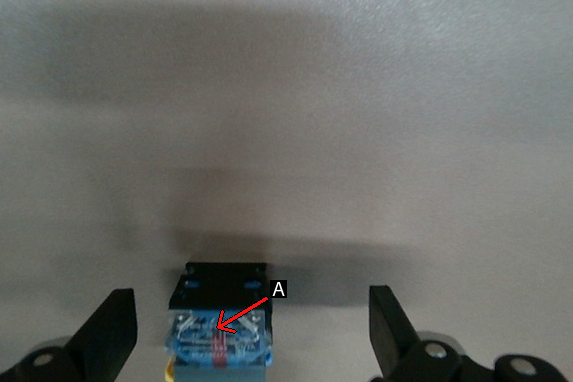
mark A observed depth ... 12.9 centimeters
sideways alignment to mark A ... Left 0.9 centimeters
